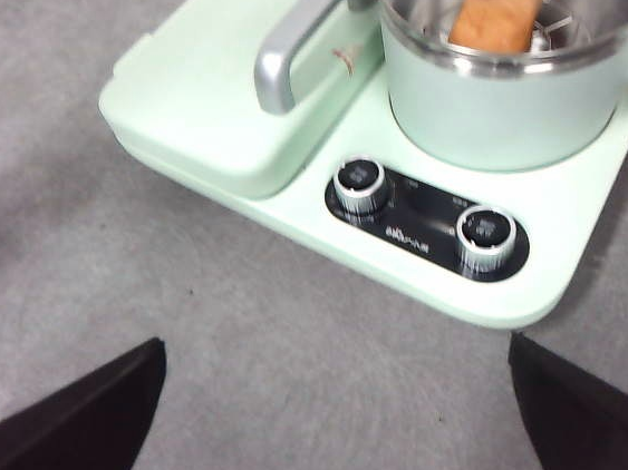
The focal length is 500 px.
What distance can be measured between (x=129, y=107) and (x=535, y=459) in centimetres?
35.2

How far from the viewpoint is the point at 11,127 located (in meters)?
0.525

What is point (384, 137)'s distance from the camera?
0.351m

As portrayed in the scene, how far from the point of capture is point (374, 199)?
312mm

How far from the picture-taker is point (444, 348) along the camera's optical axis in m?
0.325

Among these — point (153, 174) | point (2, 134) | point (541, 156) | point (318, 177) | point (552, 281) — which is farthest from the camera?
point (2, 134)

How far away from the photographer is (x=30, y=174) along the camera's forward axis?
48.5 cm

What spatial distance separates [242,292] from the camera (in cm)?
37.7

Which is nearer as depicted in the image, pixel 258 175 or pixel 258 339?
pixel 258 175

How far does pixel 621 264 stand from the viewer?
328 millimetres

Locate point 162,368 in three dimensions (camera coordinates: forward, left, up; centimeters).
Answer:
(12.5, 3.7, -3.3)

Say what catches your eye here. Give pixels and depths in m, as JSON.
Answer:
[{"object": "steamer", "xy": [506, 105], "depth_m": 0.269}, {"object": "potato", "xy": [495, 11], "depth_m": 0.285}]

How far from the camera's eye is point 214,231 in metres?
0.410

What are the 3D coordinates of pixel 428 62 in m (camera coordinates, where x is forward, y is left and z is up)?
(0.271, -0.063, 0.094)

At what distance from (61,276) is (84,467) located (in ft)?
1.195

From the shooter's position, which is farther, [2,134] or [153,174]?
[2,134]

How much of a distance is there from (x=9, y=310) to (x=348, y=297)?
0.891ft

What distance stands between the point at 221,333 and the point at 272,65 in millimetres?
188
